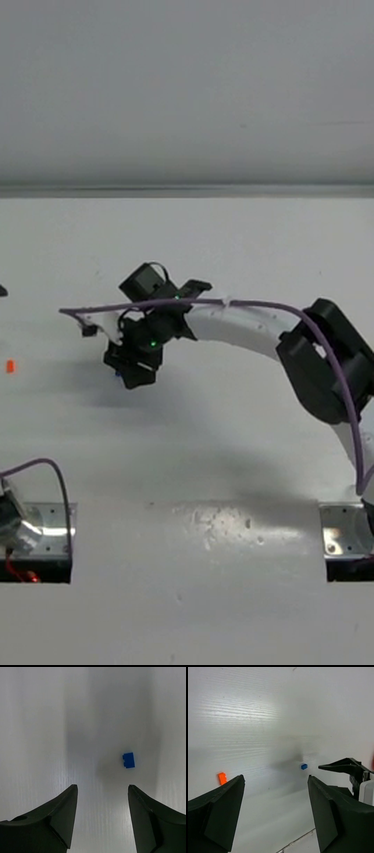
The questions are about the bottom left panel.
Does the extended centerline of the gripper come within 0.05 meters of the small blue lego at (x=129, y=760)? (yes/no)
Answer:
yes
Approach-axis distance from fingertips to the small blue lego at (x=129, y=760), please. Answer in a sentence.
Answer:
In the gripper's forward direction, the gap from the tips to the small blue lego at (x=129, y=760) measures 0.033 meters.
